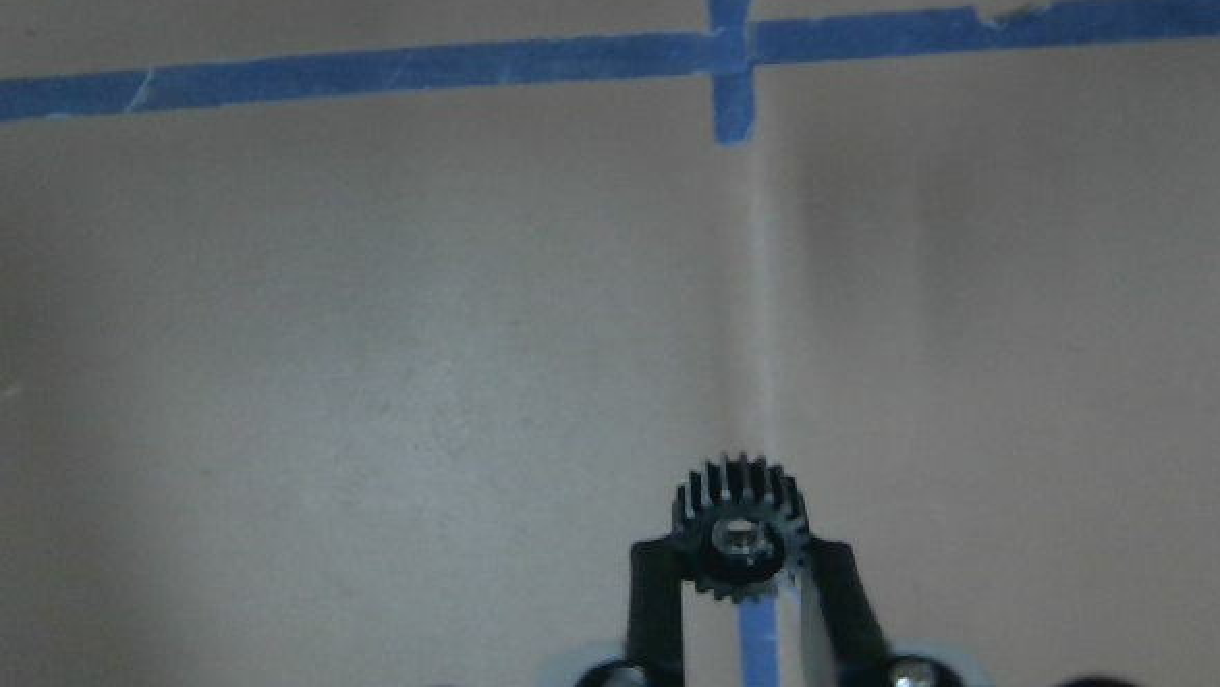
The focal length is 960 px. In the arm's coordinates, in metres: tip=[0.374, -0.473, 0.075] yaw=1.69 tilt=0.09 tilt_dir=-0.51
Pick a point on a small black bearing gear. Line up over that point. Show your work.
Small black bearing gear: at (739, 513)
Spot straight below the gripper: (738, 592)
Gap right in the picture ≈ 0.000 m
Gap up in the picture ≈ 0.013 m
Picture right, in the arm's axes = (cos(yaw), sin(yaw)) = (cos(1.69), sin(1.69)) = (-0.119, 0.993)
Picture up, in the arm's axes = (-sin(yaw), cos(yaw)) = (-0.993, -0.119)
Move = gap right × picture right + gap up × picture up = 0.000 × (-0.119, 0.993) + 0.013 × (-0.993, -0.119) = (-0.013, -0.002) m
Target = tip + move = (0.374, -0.473) + (-0.013, -0.002) = (0.361, -0.475) m
Length of the move = √((-0.013)² + (-0.002)²) = 0.013 m
Lined up to begin with (within 0.02 m)? 0.013 < 0.02, so yes
